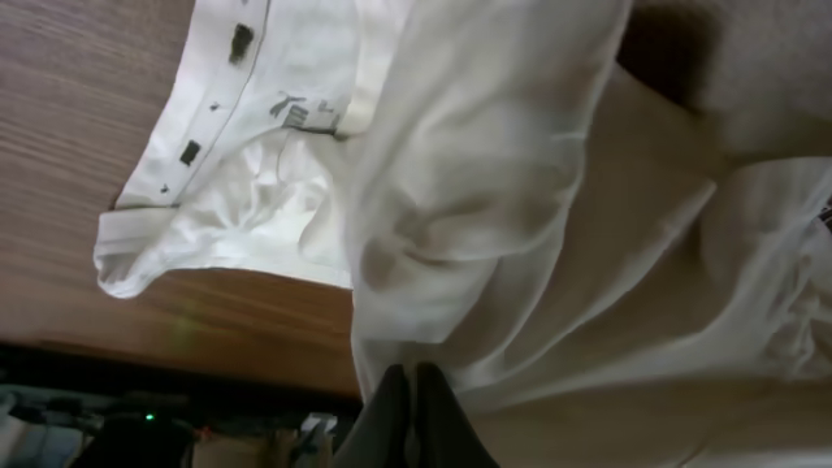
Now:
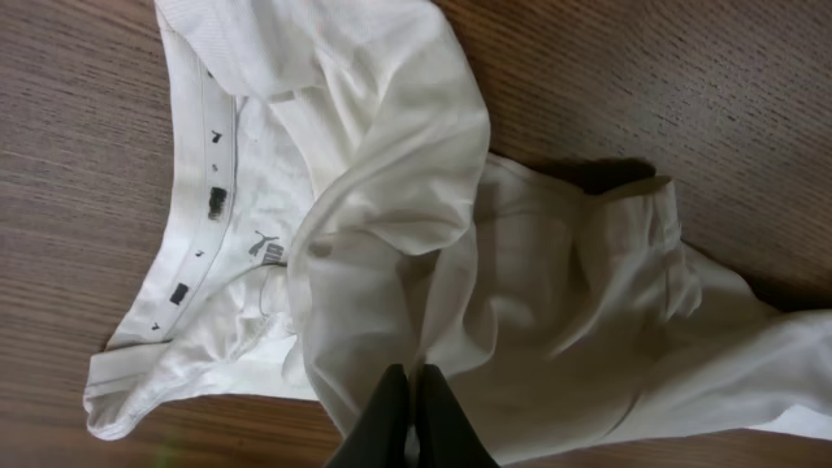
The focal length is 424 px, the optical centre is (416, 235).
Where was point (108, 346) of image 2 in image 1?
[117, 205]
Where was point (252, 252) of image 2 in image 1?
[273, 113]
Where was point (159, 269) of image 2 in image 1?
[168, 122]
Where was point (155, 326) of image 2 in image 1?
[164, 189]
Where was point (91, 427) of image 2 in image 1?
[102, 282]
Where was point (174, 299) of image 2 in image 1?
[185, 159]
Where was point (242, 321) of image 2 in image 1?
[257, 188]
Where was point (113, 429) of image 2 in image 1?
[124, 287]
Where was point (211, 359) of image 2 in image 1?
[223, 226]
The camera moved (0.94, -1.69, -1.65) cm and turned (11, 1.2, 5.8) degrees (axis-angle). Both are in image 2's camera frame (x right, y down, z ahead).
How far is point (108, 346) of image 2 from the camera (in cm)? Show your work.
Same point in image 1: (117, 205)
Lens distortion: small
Without the rotation = (117, 205) rotated by (-11, -1.2, -5.8) degrees = (102, 319)
Shift in y = 319 − 346 = -27 px
Pixels from centre = 319 − 235 = 84 px
Depth = (focal length × move down − pixels from centre × move ahead) ÷ shift = (424 × (-1.69) − 84 × (-1.65)) ÷ (-27) = (-716.56 − (-138.6)) ÷ (-27) = -577.96 ÷ (-27) = 21.4 cm
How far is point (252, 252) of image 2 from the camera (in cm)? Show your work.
Same point in image 1: (273, 113)
Lens distortion: small
Without the rotation = (273, 113) rotated by (-11, -1.2, -5.8) degrees = (261, 212)
Shift in y = 212 − 252 = -40 px
Pixels from centre = 212 − 235 = -23 px
Depth = (focal length × move down − pixels from centre × move ahead) ÷ shift = (424 × (-1.69) − (-23) × (-1.65)) ÷ (-40) = (-716.56 − 37.95) ÷ (-40) = -754.51 ÷ (-40) = 18.9 cm
